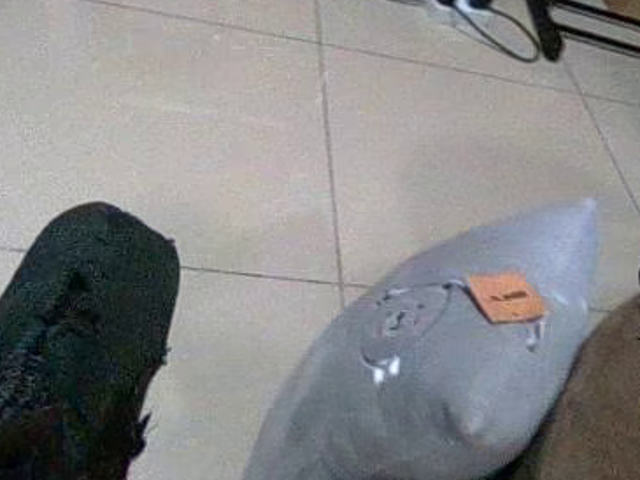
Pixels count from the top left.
- Of pixel (572, 218) and pixel (537, 310), which sits deeper in the scene?
- I'd go with pixel (572, 218).
- Of pixel (611, 340) and pixel (341, 34), which sits deeper in the scene?
- I'd go with pixel (341, 34).
- Of the grey pillow at (412, 381) and pixel (156, 333), which sits deeper in the scene?
- I'd go with the grey pillow at (412, 381).
- Pixel (284, 433) is less than 54 inches from camera, true?
- Yes
- Is pixel (323, 433) nearer than 50 inches to the camera or not?
- Yes
